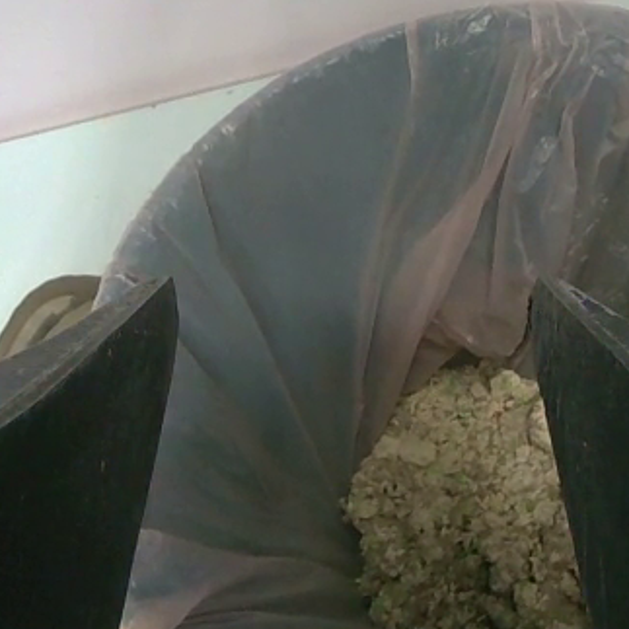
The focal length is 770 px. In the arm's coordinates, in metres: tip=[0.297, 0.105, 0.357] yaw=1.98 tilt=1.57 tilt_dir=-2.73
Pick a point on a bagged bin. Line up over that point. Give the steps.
Bagged bin: at (363, 226)
Going straight down, the gripper lands at: (554, 603)
Offset right in the image ≈ -0.040 m
Offset up in the image ≈ 0.118 m
Image right, in the arm's axes = (cos(yaw), sin(yaw)) = (cos(1.98), sin(1.98)) = (-0.398, 0.917)
Image up, in the arm's axes = (-sin(yaw), cos(yaw)) = (-0.917, -0.398)
Move = offset right × image right + offset up × image up = -0.040 × (-0.398, 0.917) + 0.118 × (-0.917, -0.398) = (-0.092, -0.084) m
Target = tip + move = (0.297, 0.105) + (-0.092, -0.084) = (0.205, 0.021) m
Distance to move = √((-0.092)² + (-0.084)²) = 0.125 m
Already lined up (within 0.02 m)? 0.125 ≥ 0.02, so no
